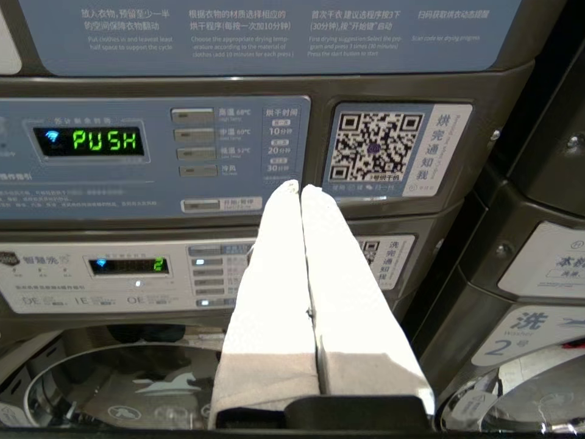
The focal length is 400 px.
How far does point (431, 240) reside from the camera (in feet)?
1.314

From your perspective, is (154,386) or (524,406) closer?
(154,386)

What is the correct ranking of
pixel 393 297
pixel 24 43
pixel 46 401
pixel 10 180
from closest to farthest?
pixel 24 43
pixel 10 180
pixel 393 297
pixel 46 401

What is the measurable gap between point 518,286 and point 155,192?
0.401 metres

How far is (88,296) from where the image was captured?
1.233 ft

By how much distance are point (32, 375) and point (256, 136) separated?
48.1cm

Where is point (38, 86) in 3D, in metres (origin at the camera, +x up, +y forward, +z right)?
(0.081, 0.233, -0.155)

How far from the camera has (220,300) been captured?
0.404 metres

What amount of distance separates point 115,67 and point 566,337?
599mm

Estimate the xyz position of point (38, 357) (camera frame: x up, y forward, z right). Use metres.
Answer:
(-0.177, 0.484, -0.326)

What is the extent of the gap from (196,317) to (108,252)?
0.424 feet

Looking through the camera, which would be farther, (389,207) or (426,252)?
(426,252)

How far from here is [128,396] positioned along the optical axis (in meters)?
0.586

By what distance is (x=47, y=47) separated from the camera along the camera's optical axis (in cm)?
21.9

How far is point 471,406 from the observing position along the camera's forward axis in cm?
67.7

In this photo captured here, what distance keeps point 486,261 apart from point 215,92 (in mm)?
359

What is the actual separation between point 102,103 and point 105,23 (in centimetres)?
4.9

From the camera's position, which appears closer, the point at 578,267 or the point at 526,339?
the point at 578,267

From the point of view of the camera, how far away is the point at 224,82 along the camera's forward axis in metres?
0.246

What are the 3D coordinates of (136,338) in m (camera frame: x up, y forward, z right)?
(-0.145, 0.472, -0.191)

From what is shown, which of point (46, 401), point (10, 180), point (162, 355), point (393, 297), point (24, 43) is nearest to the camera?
point (24, 43)

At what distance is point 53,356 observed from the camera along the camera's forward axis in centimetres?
48.4

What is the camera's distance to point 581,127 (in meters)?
0.338
